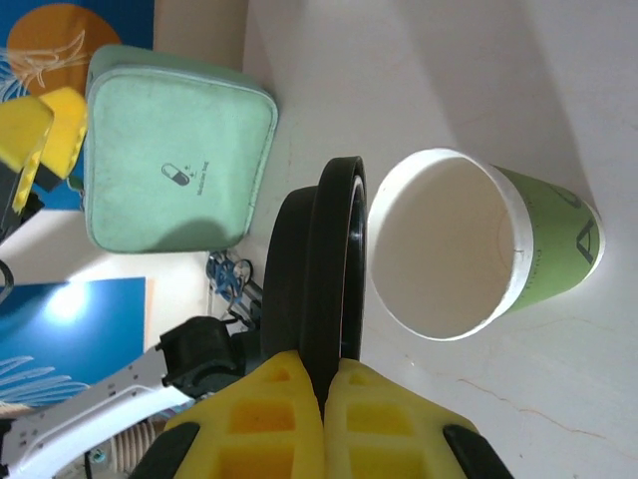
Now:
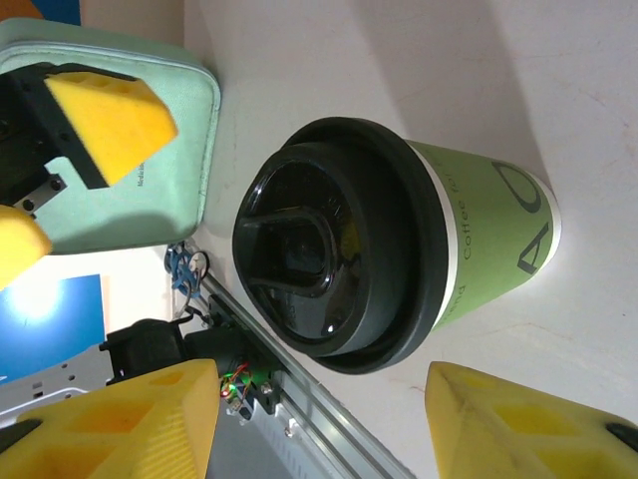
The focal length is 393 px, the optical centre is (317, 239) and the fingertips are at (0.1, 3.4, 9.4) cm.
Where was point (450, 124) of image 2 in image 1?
[503, 147]
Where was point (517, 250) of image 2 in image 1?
[574, 234]
